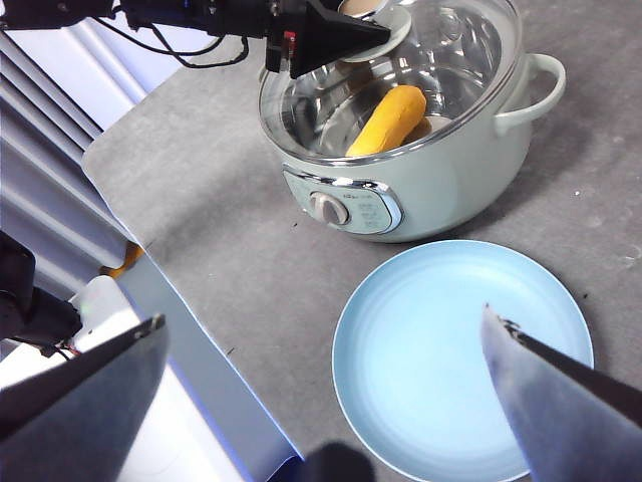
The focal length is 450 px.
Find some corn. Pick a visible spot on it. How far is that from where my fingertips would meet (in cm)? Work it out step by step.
Where the fingertips would meet: at (328, 327), depth ≈ 13.4 cm
Corn: at (388, 119), depth ≈ 44.9 cm
Ahead = object depth - fingertip depth = 44.9 - 13.4 = 31.5 cm
Right of the fingertips ≈ 5.9 cm
Down from the fingertips ≈ -14.5 cm
Straight-line distance = sqrt(ahead^2 + right^2 + down^2) = sqrt(31.5^2 + 5.9^2 + (-14.5)^2) = 35.2 cm
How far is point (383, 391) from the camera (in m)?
0.380
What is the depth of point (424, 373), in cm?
37.8
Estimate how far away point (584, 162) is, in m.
0.441
